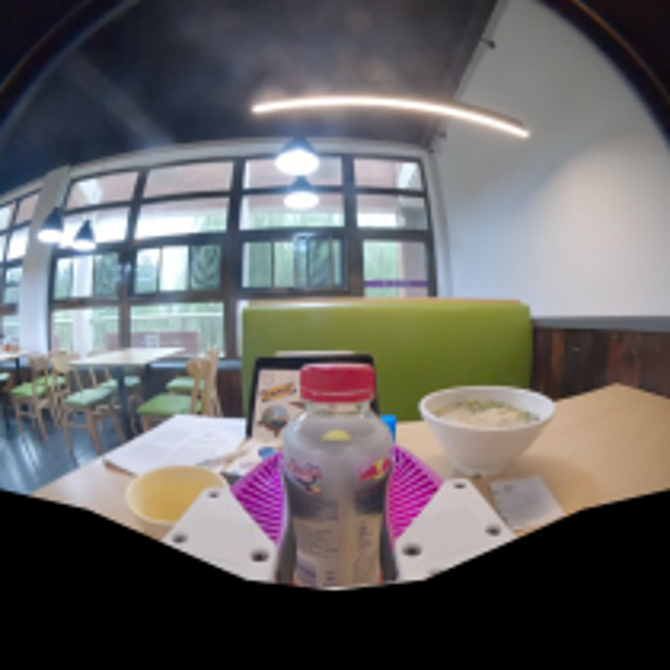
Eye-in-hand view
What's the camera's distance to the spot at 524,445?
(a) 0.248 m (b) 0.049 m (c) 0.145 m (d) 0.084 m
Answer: a
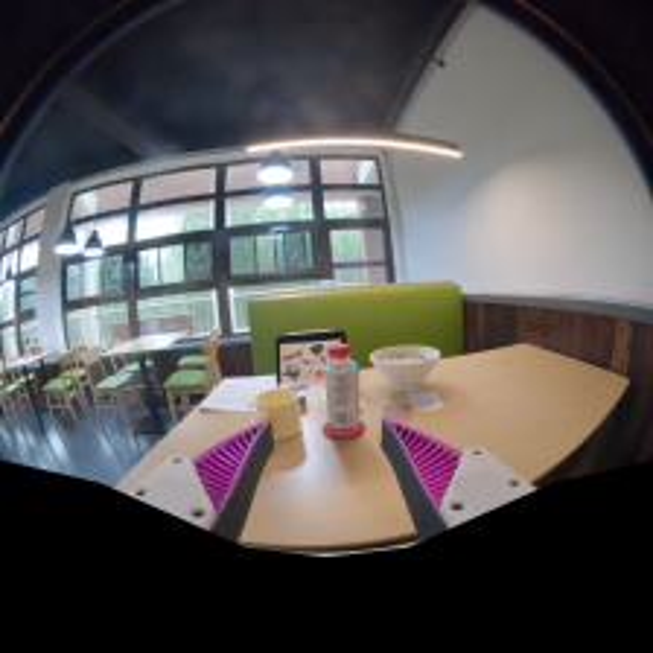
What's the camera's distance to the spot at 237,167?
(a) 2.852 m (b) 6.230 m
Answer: a
